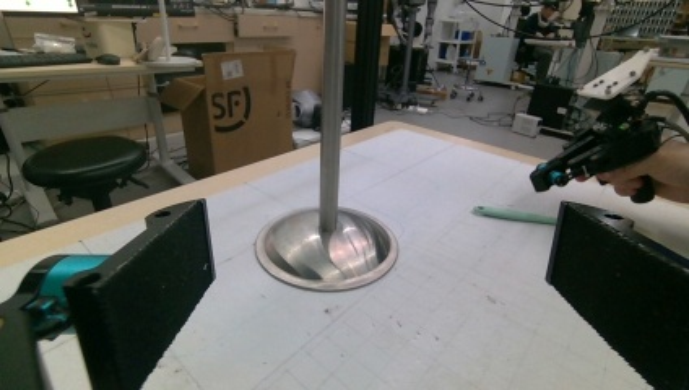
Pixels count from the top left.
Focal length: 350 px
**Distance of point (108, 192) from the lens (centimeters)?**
102.7

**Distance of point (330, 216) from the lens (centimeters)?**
36.6

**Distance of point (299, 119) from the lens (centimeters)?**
273.0

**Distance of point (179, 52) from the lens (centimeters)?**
160.9

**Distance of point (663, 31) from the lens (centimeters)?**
314.2

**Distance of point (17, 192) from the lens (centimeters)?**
155.9

